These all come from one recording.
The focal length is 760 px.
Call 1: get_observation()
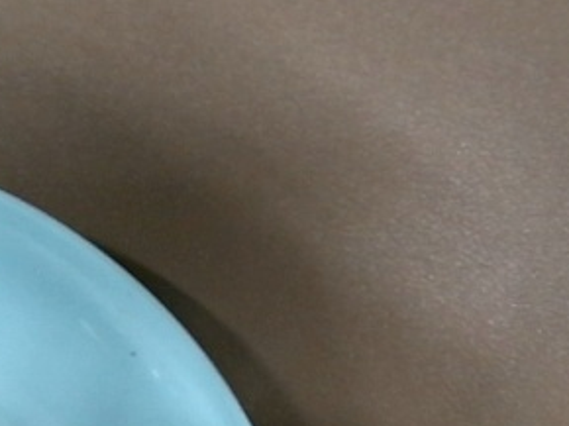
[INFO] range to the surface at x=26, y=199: 14.8 centimeters
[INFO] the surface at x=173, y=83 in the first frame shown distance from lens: 14.7 centimeters
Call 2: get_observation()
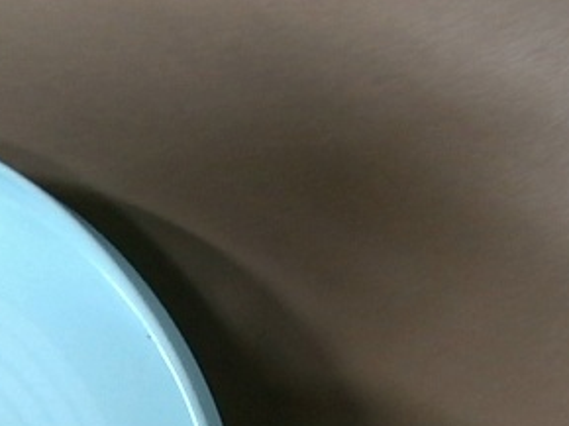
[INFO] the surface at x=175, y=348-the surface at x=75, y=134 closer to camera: the surface at x=175, y=348
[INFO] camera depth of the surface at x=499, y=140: 16.3 centimeters
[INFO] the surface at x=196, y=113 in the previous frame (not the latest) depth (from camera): 14.8 centimeters
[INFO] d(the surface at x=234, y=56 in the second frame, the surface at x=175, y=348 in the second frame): 6.7 centimeters
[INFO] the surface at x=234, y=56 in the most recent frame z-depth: 17.3 centimeters
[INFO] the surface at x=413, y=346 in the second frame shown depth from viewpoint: 17.1 centimeters
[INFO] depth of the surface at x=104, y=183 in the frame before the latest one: 14.8 centimeters
